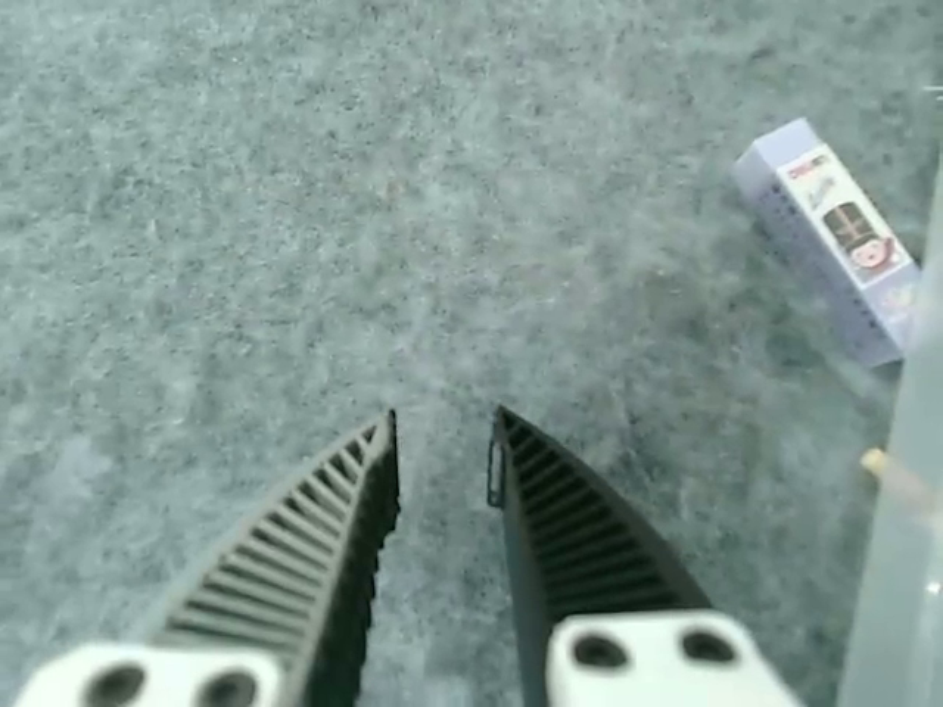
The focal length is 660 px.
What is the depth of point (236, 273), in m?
0.175
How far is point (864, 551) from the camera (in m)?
0.156
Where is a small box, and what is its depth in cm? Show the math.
Position in the image: (831, 237)
Edge pixels: (763, 134), (907, 343)
Size in pixels = √((907 − 763)² + (343 − 134)²) = 254 px
Real size ≈ 6.1 cm
Depth = focal length × real size ÷ size in pixels = 660 × 6.1 ÷ 254 = 15.9 cm
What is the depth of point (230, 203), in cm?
17.9
